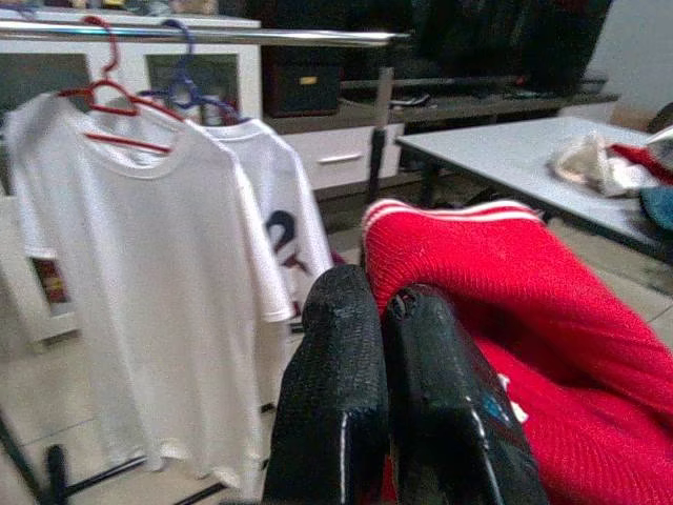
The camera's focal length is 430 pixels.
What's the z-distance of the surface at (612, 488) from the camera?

7.4cm

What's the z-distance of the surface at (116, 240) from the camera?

60.2cm

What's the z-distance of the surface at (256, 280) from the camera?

57.3cm

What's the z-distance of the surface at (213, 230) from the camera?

54.8cm

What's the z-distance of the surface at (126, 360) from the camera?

69.7cm

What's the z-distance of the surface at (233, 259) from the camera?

55.4cm

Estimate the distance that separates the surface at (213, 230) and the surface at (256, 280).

8.6cm

